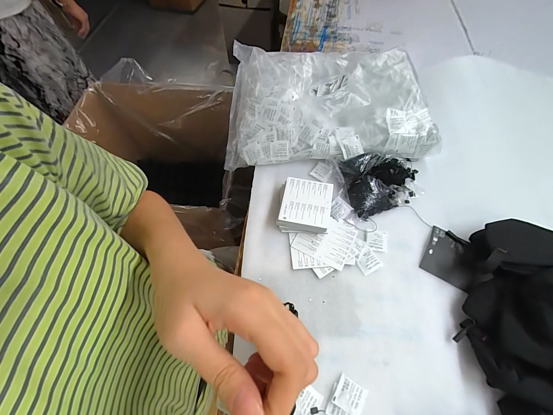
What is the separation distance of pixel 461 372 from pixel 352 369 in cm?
16.3

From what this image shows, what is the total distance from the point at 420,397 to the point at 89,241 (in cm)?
46.5

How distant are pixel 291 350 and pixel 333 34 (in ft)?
3.413

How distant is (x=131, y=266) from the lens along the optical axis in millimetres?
230

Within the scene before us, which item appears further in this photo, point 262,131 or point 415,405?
point 262,131

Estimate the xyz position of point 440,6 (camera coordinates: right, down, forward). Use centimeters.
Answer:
(59.9, -73.7, 92.9)

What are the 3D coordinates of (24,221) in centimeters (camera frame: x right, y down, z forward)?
(-16.1, 0.9, 16.2)

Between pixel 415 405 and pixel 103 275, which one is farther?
pixel 415 405

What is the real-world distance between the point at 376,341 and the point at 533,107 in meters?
0.726

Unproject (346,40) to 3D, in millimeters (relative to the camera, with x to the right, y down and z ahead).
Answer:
(243, -579, 880)

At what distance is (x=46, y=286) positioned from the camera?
168 millimetres

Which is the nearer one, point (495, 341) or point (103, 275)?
point (103, 275)

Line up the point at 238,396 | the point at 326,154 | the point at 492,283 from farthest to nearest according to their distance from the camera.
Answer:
1. the point at 326,154
2. the point at 492,283
3. the point at 238,396

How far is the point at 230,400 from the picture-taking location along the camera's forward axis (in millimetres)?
128

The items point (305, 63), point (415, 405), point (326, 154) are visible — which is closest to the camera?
point (415, 405)

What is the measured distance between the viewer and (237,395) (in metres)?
0.128

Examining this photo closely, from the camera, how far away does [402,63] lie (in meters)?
0.654

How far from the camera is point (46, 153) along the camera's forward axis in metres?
0.199

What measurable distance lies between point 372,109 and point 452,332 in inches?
17.91

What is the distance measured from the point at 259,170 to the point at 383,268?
12.44 inches

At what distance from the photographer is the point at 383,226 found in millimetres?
500

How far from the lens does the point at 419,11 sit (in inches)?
37.50

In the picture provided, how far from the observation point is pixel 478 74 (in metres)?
0.661
